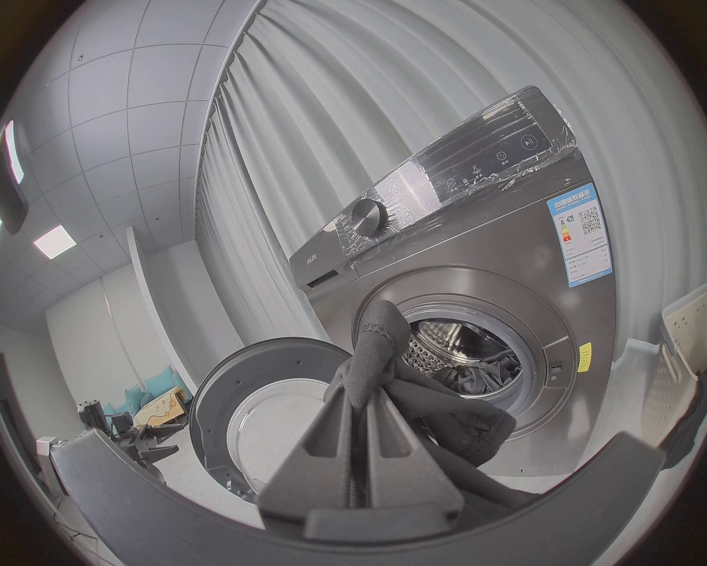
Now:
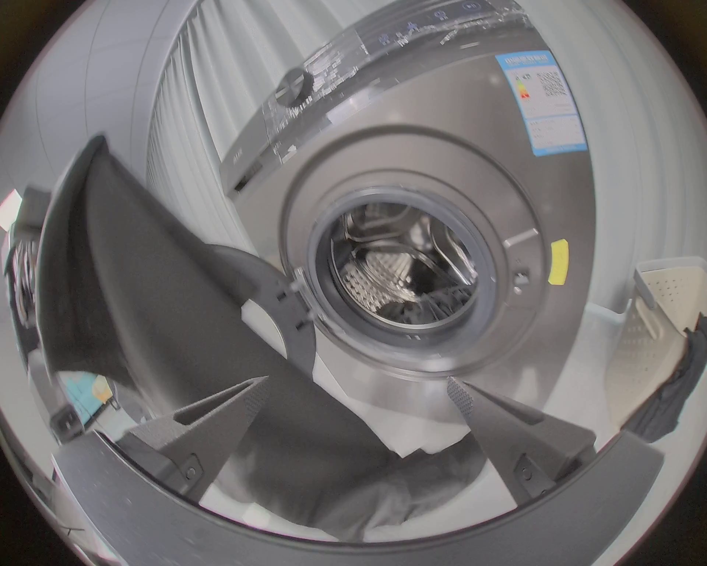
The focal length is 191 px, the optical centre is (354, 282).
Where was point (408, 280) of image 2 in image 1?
[458, 343]
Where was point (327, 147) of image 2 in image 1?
[401, 273]
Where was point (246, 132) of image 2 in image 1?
[319, 242]
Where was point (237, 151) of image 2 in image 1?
[311, 254]
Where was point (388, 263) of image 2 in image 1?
[438, 328]
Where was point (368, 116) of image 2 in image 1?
[438, 256]
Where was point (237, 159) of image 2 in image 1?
[311, 261]
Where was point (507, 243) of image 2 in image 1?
[545, 347]
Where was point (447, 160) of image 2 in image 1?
[502, 292]
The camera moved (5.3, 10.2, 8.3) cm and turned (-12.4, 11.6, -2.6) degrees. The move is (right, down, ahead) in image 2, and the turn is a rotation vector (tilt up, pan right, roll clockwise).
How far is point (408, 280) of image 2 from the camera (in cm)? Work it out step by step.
Match in image 1: (458, 343)
Lens distortion: too large to triangulate
Estimated depth ≈ 64.2 cm
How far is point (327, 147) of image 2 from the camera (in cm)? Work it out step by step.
Match in image 1: (401, 273)
Lens distortion: too large to triangulate
Estimated depth ≈ 22.2 cm
